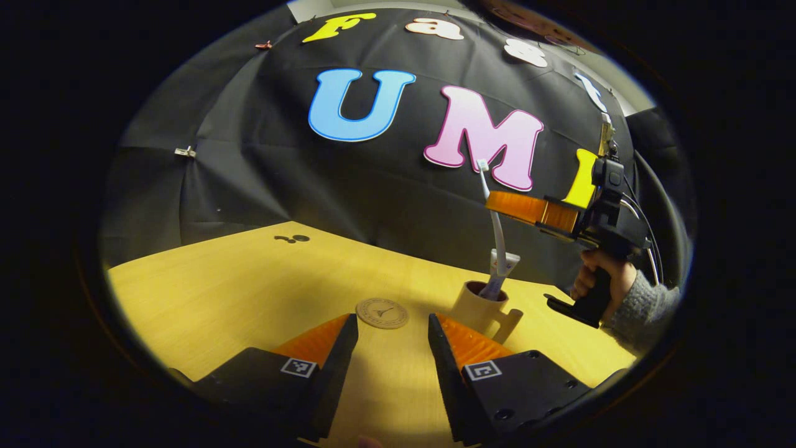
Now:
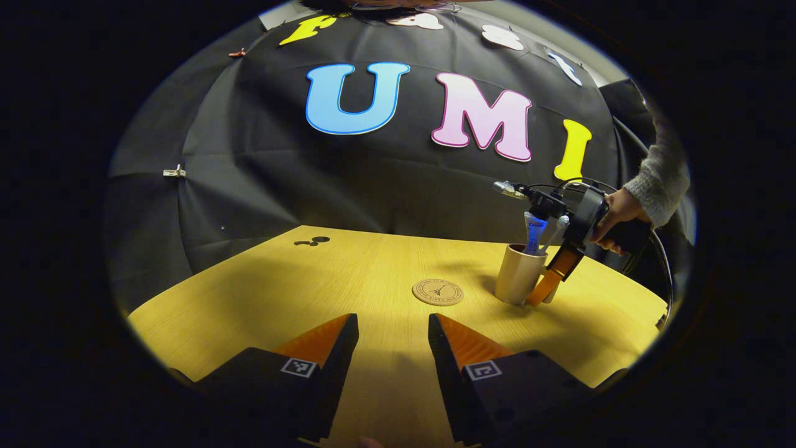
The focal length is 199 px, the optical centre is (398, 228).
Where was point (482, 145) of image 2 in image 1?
[478, 168]
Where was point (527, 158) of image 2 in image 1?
[527, 188]
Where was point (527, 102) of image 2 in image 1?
[539, 125]
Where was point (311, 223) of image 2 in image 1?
[300, 221]
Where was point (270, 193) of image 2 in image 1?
[267, 187]
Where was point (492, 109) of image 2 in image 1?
[496, 130]
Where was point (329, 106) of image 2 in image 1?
[330, 110]
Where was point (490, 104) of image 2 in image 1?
[495, 124]
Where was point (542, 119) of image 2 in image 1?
[553, 146]
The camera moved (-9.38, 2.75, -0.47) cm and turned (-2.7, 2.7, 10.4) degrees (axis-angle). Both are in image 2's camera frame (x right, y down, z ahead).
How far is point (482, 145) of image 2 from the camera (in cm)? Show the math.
Same point in image 1: (478, 168)
Lens distortion: too large to triangulate
Depth ≈ 53.2 cm
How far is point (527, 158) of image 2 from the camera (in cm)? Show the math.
Same point in image 1: (527, 188)
Lens distortion: too large to triangulate
Depth ≈ 53.8 cm
